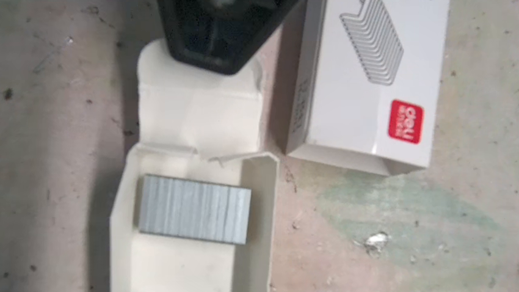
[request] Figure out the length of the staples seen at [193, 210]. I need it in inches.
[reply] I'd say 1.0 in.
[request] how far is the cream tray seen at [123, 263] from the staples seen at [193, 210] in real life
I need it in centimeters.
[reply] Roughly 1.9 cm.
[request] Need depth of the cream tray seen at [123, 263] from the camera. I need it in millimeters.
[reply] Its depth is about 93 mm.
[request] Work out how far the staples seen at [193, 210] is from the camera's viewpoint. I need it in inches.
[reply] Somewhere near 3.7 in.
